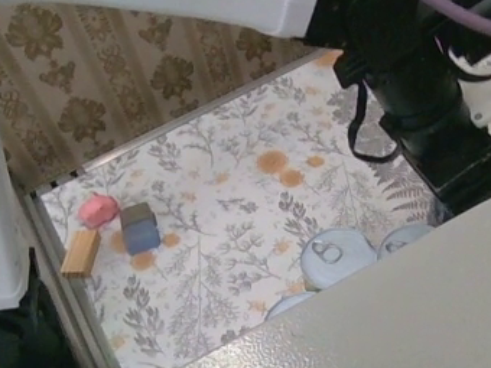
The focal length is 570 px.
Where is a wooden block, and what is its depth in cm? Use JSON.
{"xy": [81, 253], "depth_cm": 64.8}
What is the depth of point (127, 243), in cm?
65.5
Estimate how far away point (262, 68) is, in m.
0.902
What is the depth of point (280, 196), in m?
0.683
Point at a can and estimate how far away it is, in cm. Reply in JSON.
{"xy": [335, 253], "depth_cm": 55.0}
